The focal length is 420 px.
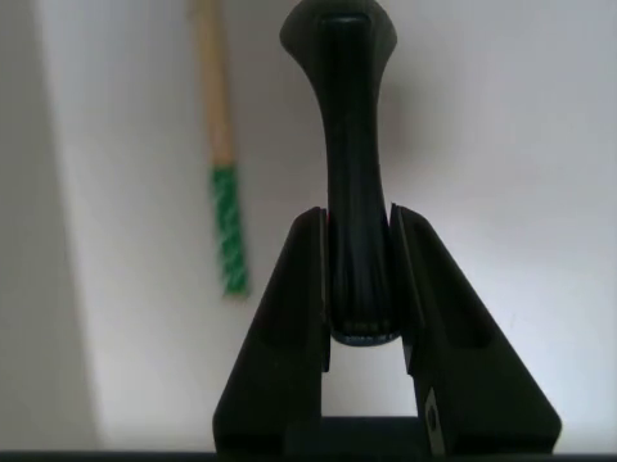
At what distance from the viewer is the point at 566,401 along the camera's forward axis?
0.22 metres

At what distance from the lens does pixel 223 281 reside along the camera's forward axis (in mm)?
247

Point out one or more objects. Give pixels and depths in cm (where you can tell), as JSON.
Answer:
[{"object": "black utensil", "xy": [350, 153]}, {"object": "chopsticks", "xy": [219, 167], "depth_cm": 23.0}]

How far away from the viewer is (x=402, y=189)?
218mm

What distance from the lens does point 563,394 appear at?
220 millimetres

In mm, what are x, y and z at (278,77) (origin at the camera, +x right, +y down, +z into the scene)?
(-15, -76, 208)

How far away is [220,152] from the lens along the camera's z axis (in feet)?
0.74

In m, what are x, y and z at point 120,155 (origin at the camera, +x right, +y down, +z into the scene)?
(-0.105, -0.042, 0.239)

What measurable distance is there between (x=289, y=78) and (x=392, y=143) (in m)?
0.06

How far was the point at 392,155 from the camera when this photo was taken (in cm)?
21.0

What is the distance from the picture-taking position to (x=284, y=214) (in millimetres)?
226

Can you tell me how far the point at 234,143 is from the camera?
0.730ft
